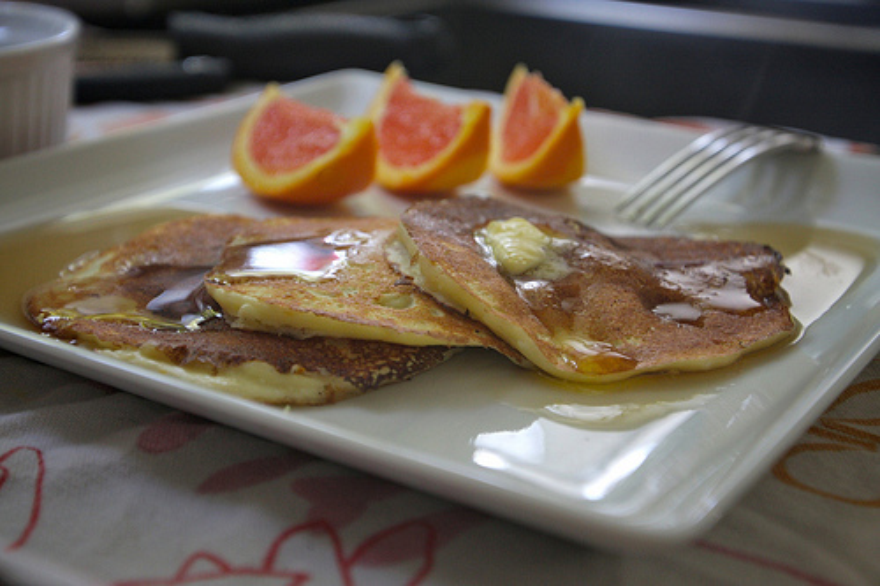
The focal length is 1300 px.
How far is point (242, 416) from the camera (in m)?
0.267
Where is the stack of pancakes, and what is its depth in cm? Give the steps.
Pixel: (410, 298)
Opposite edges: (25, 303), (785, 298)
Apparent span = √((785 - 25)² + (303 - 298)²) = 760 px
Physical span ≈ 17.9 cm
Depth = focal length · physical span / apparent span = 1300 · 17.9 / 760 = 30.6 cm
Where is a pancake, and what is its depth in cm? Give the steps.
Pixel: (192, 324)
Opposite edges: (30, 293), (439, 363)
Apparent span = √((439 - 30)² + (363 - 293)²) = 415 px
Physical span ≈ 9.5 cm
Depth = focal length · physical span / apparent span = 1300 · 9.5 / 415 = 29.8 cm
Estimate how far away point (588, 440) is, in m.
0.276
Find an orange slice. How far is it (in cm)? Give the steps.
Pixel: (303, 152)
Opposite edges: (234, 139), (374, 164)
Apparent span = √((374 - 234)² + (164 - 139)²) = 142 px
Physical span ≈ 4.3 cm
Depth = focal length · physical span / apparent span = 1300 · 4.3 / 142 = 39.4 cm
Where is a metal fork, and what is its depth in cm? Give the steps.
Pixel: (704, 169)
Opposite edges: (616, 212), (814, 134)
Apparent span = √((814 - 616)² + (212 - 134)²) = 213 px
Physical span ≈ 6.6 cm
Depth = focal length · physical span / apparent span = 1300 · 6.6 / 213 = 40.3 cm
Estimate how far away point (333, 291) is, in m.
0.306
